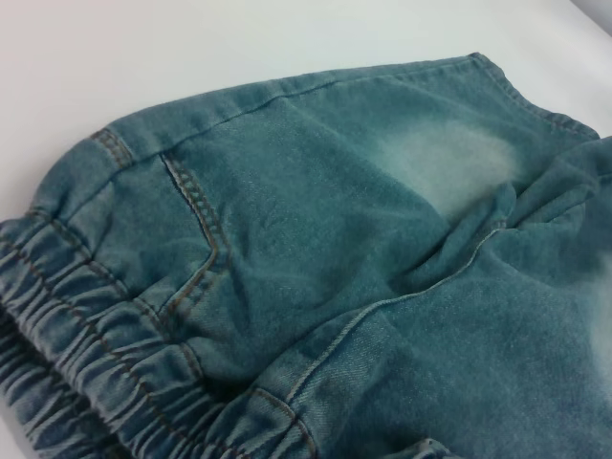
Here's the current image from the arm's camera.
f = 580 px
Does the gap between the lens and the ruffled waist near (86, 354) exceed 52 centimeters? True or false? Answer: false
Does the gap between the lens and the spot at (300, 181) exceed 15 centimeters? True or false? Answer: true
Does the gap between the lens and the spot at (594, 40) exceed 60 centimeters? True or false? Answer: true
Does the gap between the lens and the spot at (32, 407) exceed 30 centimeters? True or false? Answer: false
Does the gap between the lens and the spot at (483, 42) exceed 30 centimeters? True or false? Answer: true
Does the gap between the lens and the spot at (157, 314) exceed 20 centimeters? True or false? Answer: true
